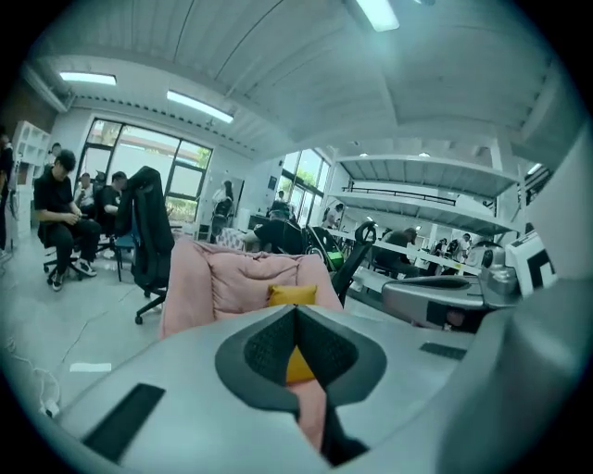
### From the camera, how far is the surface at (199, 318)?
Roughly 1.1 ft.

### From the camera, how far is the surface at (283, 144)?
Roughly 10.1 ft.

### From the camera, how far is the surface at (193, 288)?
Roughly 1.1 ft.

